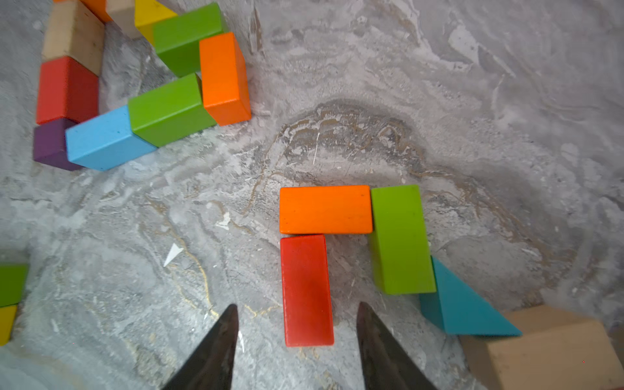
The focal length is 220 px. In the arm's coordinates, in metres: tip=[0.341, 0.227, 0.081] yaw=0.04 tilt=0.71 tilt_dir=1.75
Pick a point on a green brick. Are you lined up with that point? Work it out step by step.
Green brick: pixel (397, 239)
Spot straight below the gripper: (308, 297)
Gap right in the image ≈ 0.055 m
Gap up in the image ≈ 0.033 m
Image right, in the arm's axes = (cos(yaw), sin(yaw)) = (cos(0.04), sin(0.04)) = (0.999, 0.040)
Image up, in the arm's axes = (-sin(yaw), cos(yaw)) = (-0.040, 0.999)
Move = gap right × image right + gap up × image up = 0.055 × (0.999, 0.040) + 0.033 × (-0.040, 0.999) = (0.054, 0.035) m
Target = tip + move = (0.341, 0.227) + (0.054, 0.035) = (0.395, 0.262) m
Length of the move = √(0.054² + 0.035²) = 0.064 m
Lined up (within 0.02 m)? 0.064 ≥ 0.02, so no
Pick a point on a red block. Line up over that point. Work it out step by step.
Red block: pixel (308, 322)
Spot straight below the gripper: (308, 297)
Gap right in the image ≈ 0.000 m
Gap up in the image ≈ -0.013 m
Image right, in the arm's axes = (cos(yaw), sin(yaw)) = (cos(0.04), sin(0.04)) = (0.999, 0.040)
Image up, in the arm's axes = (-sin(yaw), cos(yaw)) = (-0.040, 0.999)
Move = gap right × image right + gap up × image up = 0.000 × (0.999, 0.040) + (-0.013) × (-0.040, 0.999) = (0.001, -0.013) m
Target = tip + move = (0.341, 0.227) + (0.001, -0.013) = (0.342, 0.214) m
Length of the move = √(0.001² + (-0.013)²) = 0.013 m
Lined up before moving (within 0.02 m)? 0.013 < 0.02, so yes
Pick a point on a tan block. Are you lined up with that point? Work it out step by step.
Tan block: pixel (74, 33)
Spot straight below the gripper: (308, 297)
Gap right in the image ≈ -0.218 m
Gap up in the image ≈ 0.208 m
Image right, in the arm's axes = (cos(yaw), sin(yaw)) = (cos(0.04), sin(0.04)) = (0.999, 0.040)
Image up, in the arm's axes = (-sin(yaw), cos(yaw)) = (-0.040, 0.999)
Move = gap right × image right + gap up × image up = -0.218 × (0.999, 0.040) + 0.208 × (-0.040, 0.999) = (-0.226, 0.199) m
Target = tip + move = (0.341, 0.227) + (-0.226, 0.199) = (0.115, 0.426) m
Length of the move = √((-0.226)² + 0.199²) = 0.301 m
Lined up (within 0.02 m)? 0.301 ≥ 0.02, so no
